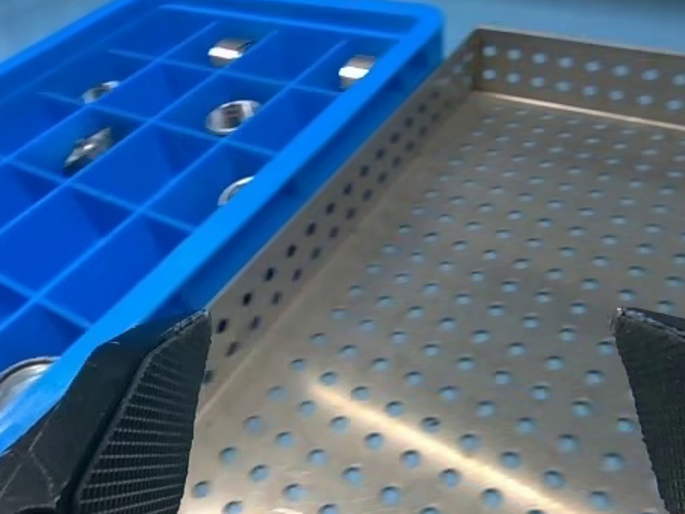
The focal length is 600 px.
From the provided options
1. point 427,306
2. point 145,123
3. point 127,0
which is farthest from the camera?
point 127,0

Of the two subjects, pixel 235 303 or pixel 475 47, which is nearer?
pixel 235 303

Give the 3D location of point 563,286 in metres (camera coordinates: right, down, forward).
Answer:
(0.098, 0.013, 0.266)

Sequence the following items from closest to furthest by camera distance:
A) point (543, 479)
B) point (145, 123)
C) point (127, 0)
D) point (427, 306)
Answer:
point (543, 479), point (427, 306), point (145, 123), point (127, 0)

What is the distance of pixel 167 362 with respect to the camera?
0.079 metres

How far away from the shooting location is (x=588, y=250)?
0.913 ft

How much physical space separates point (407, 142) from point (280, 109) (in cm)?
7.4

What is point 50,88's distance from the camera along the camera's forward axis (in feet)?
1.281

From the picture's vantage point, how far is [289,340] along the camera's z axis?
0.264 m

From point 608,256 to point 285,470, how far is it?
17.2 centimetres

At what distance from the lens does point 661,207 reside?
29.3 centimetres

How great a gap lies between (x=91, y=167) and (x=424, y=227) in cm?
17.2

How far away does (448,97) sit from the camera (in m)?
0.365

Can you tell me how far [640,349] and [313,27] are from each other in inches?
13.33

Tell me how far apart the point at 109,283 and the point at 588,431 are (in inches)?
8.11

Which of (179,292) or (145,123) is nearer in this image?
(179,292)

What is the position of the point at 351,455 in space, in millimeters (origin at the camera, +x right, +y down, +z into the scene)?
(3, 74, 223)

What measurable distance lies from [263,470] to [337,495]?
3.0cm

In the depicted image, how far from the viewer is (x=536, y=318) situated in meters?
0.256

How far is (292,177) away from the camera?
25.4cm

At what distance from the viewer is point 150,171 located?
34.0 cm

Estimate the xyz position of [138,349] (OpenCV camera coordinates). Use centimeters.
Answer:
(-2.6, 1.2, 7.5)

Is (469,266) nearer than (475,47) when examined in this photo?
Yes
